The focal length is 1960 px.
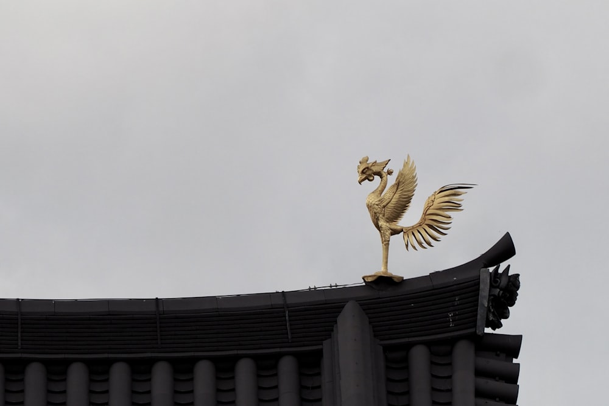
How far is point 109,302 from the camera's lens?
216 ft

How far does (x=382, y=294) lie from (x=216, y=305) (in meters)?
5.57

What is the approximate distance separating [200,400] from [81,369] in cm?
408

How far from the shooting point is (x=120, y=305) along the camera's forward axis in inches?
2589

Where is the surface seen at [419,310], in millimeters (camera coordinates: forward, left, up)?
(64562, -3793, -3543)

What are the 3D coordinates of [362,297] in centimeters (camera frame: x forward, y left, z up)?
(6519, -193, -315)

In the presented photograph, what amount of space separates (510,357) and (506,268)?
2943mm

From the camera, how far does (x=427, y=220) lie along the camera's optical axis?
216 feet

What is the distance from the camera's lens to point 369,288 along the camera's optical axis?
6544 cm

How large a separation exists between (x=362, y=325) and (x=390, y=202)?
14.9 ft

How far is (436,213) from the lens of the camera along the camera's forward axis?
65688mm

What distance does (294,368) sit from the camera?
64625 mm

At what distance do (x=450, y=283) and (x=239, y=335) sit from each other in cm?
718

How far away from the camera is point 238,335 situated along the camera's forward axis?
65.1 metres

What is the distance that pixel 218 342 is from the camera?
213ft

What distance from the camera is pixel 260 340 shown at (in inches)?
2562

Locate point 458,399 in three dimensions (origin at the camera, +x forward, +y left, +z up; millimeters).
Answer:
(62719, -4910, -6261)

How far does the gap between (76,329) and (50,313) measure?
1045 millimetres
